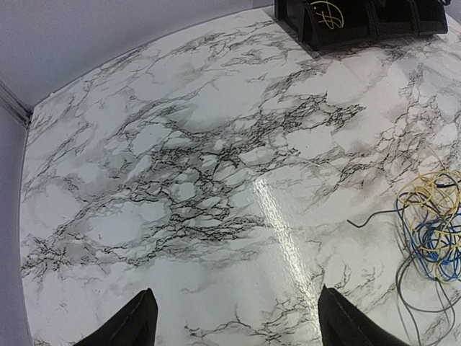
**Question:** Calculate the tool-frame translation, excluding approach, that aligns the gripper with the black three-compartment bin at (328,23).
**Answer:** right: 5.5 inches and up: 6.9 inches

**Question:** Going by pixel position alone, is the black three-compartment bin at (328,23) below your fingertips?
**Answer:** no

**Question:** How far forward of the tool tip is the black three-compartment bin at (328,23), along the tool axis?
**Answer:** 12.0 inches

